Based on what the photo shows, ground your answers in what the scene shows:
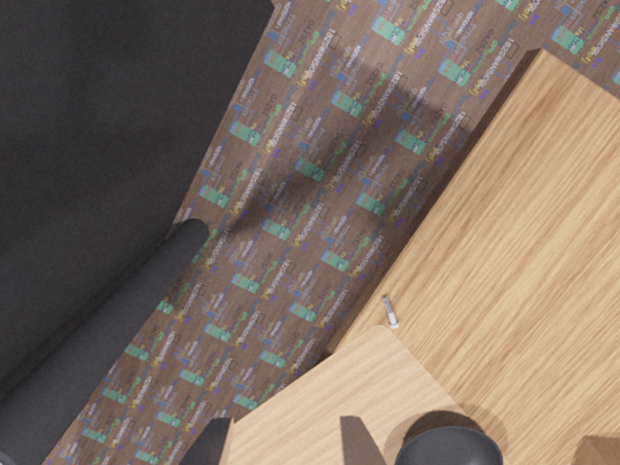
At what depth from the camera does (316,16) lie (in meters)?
1.078

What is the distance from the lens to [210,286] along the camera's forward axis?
133.7 centimetres

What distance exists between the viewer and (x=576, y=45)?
109.1 centimetres

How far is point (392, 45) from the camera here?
109.8 centimetres

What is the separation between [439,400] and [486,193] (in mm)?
229

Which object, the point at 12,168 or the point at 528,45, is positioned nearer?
the point at 12,168

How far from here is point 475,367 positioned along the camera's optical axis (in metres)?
0.429

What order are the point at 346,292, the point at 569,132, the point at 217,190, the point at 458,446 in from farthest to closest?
the point at 346,292
the point at 217,190
the point at 458,446
the point at 569,132

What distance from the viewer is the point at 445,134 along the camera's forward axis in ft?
3.841

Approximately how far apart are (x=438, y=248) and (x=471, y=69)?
0.916 meters

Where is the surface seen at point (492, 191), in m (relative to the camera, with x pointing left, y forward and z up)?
(-0.163, 0.369, 0.037)

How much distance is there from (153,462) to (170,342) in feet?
1.814

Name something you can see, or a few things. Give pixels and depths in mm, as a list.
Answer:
- bowl (449, 447): 458 mm
- bolt (390, 312): 401 mm

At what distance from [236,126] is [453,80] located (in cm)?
61.6

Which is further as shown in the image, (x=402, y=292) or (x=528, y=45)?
(x=528, y=45)

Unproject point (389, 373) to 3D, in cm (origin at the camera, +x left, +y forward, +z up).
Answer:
(-8.4, 43.2, -14.8)

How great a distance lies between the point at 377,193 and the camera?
122.8 cm

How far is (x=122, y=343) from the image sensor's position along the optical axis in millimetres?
704
